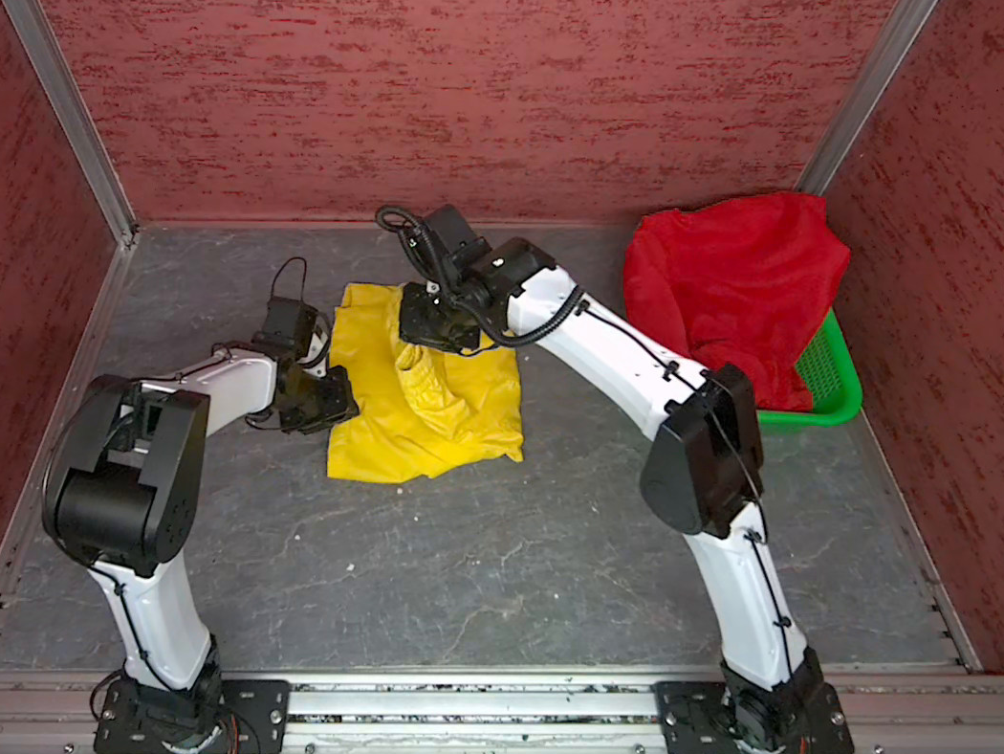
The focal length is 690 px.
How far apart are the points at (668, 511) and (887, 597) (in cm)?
47.0
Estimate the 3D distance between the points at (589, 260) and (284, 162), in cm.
54.8
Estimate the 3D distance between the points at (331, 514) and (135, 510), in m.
0.44
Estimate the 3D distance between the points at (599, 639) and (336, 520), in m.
0.35
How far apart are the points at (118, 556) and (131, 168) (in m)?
0.83
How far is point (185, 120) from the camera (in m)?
1.10
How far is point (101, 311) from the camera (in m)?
1.18
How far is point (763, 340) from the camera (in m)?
1.03
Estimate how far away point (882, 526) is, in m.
0.90
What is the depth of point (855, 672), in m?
0.81
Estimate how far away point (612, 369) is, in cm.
58.9
